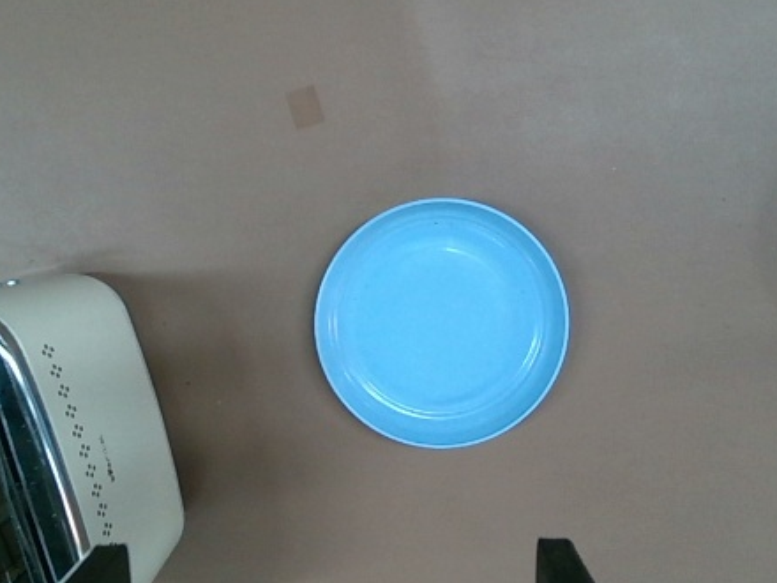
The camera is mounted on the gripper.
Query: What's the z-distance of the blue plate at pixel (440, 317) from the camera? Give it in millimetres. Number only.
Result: 548
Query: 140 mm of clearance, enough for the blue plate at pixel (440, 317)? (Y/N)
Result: N
